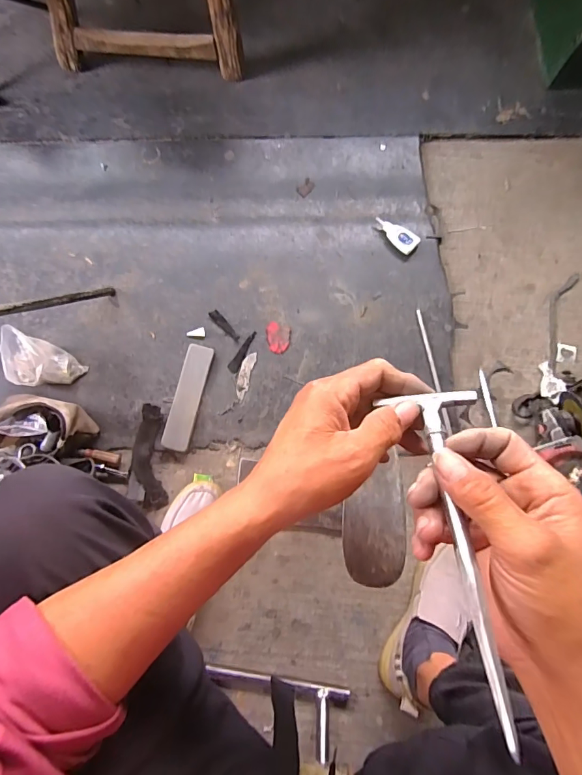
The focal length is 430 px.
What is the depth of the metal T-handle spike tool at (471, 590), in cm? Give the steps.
Opposite edges: (381, 399), (521, 760)
Real size across the view ≈ 21.8 cm
Size in pixels = √((521 - 381)² + (760 - 399)²) = 387 px
Distance from the camera = focal length × real size / size in pixels = 430 × 21.8 / 387 = 24.2 cm
